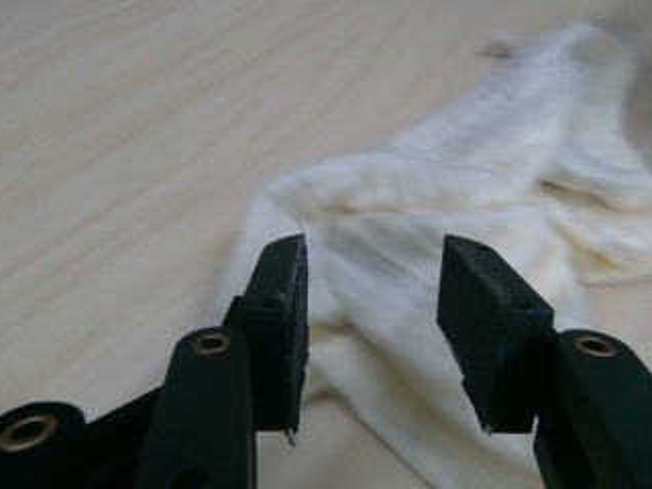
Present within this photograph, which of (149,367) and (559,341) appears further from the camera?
(149,367)

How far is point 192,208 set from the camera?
0.206 meters

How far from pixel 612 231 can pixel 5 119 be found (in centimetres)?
31.2

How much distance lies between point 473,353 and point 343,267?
0.085 meters

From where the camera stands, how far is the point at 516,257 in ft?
0.526

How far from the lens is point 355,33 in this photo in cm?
28.1

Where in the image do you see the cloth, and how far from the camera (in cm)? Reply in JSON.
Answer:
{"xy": [473, 204], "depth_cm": 17.1}

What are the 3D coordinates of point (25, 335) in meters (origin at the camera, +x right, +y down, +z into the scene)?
(-0.117, 0.035, 0.174)

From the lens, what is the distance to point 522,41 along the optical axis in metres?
0.274

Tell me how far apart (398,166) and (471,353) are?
0.102 m

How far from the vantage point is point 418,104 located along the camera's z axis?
0.244 m

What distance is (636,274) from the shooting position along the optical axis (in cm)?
18.4

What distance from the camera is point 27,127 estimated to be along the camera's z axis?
0.237 m

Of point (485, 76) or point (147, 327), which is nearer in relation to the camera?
point (147, 327)

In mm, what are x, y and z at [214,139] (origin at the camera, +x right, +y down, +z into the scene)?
(-57, -54, 231)

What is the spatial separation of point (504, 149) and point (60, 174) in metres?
0.212

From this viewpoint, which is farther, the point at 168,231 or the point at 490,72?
the point at 490,72

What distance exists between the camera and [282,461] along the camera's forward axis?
0.486 feet
